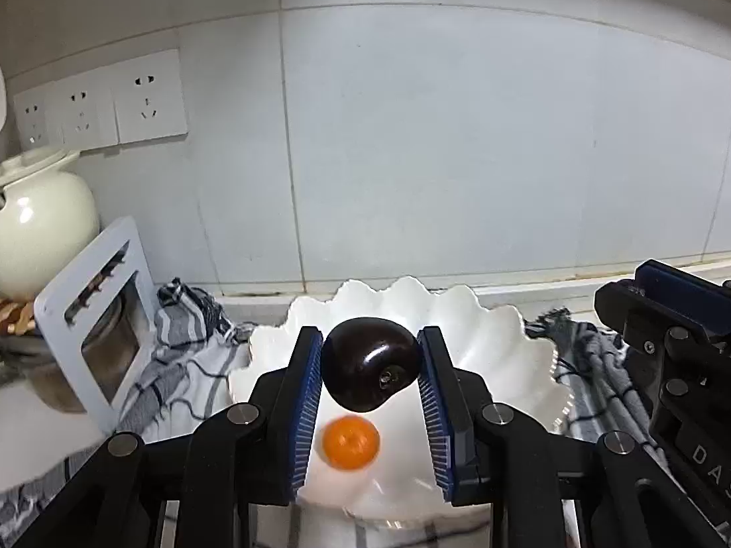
check: width of the dark plum at (372, 358) < 5cm? (Y/N) Answer: Y
checking depth order, the dark plum at (372, 358) or the scalloped white bowl at (397, 490) nearer the camera? Answer: The dark plum
